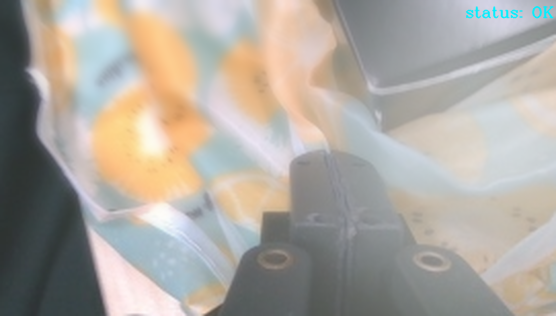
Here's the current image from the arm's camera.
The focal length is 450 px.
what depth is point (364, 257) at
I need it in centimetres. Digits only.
7.5
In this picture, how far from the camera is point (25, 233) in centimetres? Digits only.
21.8
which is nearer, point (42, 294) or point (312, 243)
point (312, 243)
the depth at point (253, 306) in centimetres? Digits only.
6.0
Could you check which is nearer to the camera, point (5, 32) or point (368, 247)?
point (368, 247)
